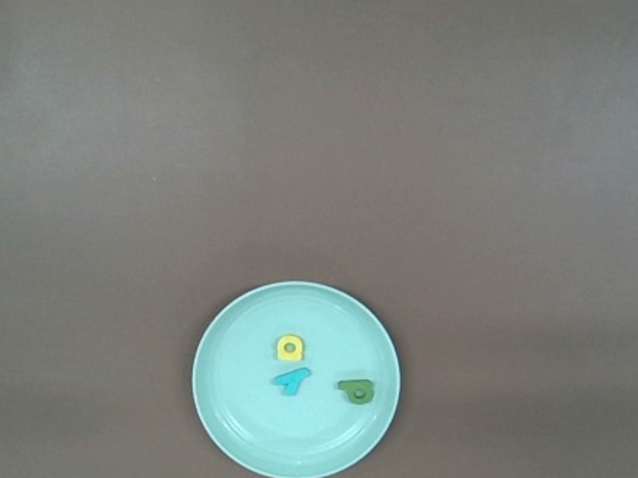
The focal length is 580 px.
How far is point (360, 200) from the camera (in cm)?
54.9
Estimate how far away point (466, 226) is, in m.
0.552
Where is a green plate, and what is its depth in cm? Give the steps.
Location: (230, 433)
Edge pixels: (191, 380), (401, 380)
Span in pixels = 401 − 191 = 210 px
Physical span ≈ 20.1 cm
Depth = focal length × physical span ÷ span in pixels = 580 × 20.1 ÷ 210 = 55.5 cm
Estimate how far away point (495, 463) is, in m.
0.590
